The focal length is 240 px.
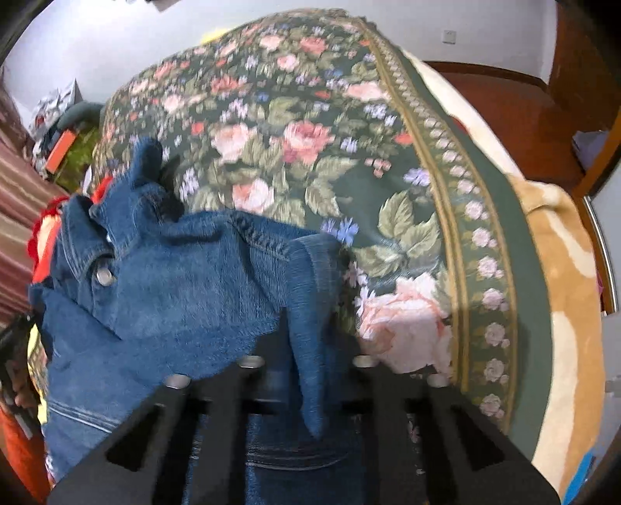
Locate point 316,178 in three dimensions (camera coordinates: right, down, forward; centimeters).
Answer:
(1.0, -5.6, 16.6)

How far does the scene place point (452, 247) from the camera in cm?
11.6

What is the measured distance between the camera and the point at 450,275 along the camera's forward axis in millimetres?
111

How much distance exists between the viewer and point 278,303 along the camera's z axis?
13.1cm

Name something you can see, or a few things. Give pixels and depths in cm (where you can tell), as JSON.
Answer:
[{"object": "tan blanket", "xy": [563, 272]}, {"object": "metal snap button", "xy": [104, 277], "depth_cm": 17.7}, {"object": "wooden floor", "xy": [516, 113]}]

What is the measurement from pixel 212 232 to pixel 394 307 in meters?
0.120

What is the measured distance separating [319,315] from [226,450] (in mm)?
67

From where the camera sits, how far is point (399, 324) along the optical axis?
0.376ft

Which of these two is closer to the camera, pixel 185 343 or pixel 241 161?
pixel 185 343

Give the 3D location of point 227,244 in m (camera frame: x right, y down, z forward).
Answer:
(-0.048, -0.008, 0.147)

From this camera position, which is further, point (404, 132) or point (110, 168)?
point (110, 168)

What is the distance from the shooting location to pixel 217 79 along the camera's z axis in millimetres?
291

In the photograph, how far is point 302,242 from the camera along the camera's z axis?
0.128 metres

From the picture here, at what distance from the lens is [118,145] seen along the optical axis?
387 mm

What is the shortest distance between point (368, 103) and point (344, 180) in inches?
5.37

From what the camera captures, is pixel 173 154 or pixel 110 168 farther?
pixel 110 168

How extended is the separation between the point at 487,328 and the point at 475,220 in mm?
63

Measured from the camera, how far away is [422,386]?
0.063m
